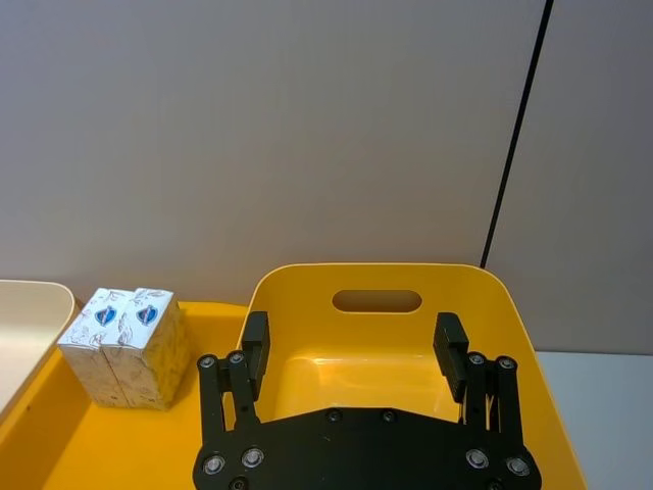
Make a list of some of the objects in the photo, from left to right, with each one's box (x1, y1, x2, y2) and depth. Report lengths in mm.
- beige plastic bin: [0, 280, 77, 421]; 424 mm
- yellow plastic bin: [0, 302, 247, 490]; 331 mm
- white tissue pack: [57, 288, 134, 406]; 309 mm
- white tissue pack: [101, 288, 190, 409]; 312 mm
- yellow plastic bin: [250, 264, 586, 490]; 392 mm

